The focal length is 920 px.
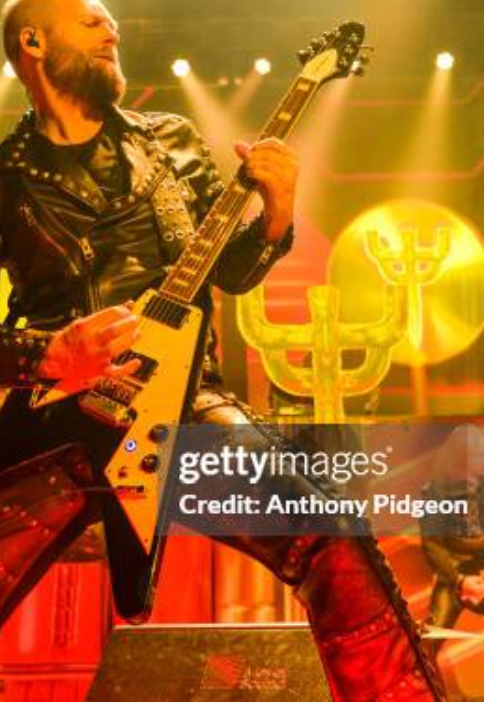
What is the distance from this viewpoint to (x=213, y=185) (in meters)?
2.76

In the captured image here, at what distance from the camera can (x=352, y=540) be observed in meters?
2.17

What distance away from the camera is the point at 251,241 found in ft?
8.55

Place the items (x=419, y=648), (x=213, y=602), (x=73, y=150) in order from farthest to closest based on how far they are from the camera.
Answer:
(x=213, y=602) → (x=73, y=150) → (x=419, y=648)

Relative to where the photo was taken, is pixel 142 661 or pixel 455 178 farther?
pixel 455 178

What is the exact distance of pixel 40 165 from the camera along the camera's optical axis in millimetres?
2578

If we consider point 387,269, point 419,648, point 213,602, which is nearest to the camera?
point 419,648

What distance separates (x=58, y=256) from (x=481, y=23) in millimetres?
6247

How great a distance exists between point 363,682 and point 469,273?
7058mm

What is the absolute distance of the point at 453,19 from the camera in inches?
299

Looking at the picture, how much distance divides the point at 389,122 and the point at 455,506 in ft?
14.2

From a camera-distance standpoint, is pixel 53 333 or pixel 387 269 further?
pixel 387 269

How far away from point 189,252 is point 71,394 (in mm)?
496

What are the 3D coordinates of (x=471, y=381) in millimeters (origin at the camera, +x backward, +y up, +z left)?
(-8827, -287, -2184)

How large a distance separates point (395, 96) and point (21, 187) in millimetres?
6953

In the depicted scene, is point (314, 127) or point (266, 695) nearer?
point (266, 695)

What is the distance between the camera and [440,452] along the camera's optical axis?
20.5 feet

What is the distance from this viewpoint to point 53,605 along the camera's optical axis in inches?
232

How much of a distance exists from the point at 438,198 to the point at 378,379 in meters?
2.92

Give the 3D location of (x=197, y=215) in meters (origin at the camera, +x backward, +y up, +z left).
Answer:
(-2.71, 0.40, 0.13)

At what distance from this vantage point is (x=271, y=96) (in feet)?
28.3

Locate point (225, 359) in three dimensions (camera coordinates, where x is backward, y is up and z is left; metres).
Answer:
(-8.64, -0.07, 0.16)

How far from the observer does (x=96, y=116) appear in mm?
2724
